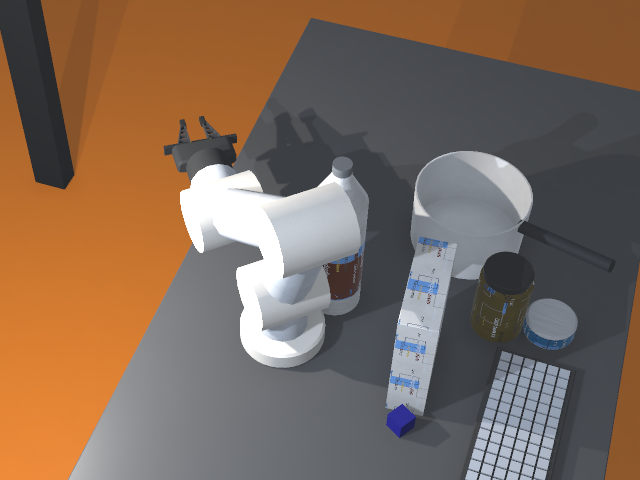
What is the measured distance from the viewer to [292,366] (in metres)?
1.741

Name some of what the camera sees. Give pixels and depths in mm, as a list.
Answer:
- can [550, 324]: 1776 mm
- pot [482, 209]: 1981 mm

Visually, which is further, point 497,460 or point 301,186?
point 301,186

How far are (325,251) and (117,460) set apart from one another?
46.9cm

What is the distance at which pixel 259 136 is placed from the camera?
2093 mm

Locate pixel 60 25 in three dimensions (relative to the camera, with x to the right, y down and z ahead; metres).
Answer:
(-0.780, -0.644, 3.289)

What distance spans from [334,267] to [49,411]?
3.214ft

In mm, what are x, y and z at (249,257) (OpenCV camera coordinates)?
(-122, 30, 1893)

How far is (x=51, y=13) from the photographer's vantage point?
3326 mm

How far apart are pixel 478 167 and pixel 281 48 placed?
1438mm

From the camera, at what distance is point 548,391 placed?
171.2 cm

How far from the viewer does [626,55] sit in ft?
10.777

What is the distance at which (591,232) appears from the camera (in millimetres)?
1958

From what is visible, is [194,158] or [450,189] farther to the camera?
[450,189]

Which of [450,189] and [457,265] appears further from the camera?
[450,189]

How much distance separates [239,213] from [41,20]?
1116mm

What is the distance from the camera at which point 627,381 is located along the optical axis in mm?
2510

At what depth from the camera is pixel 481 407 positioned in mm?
1692
